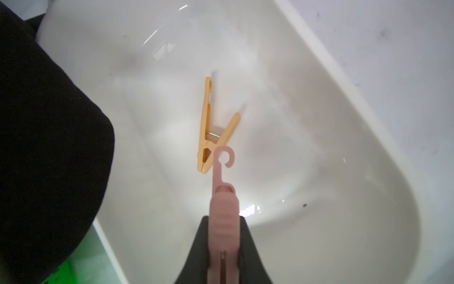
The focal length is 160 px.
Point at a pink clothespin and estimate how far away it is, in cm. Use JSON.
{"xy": [221, 273], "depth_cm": 6.7}
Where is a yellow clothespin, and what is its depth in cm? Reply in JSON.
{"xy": [207, 146], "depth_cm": 13.8}
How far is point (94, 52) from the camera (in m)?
0.144
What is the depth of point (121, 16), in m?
0.136
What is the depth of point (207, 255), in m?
0.069
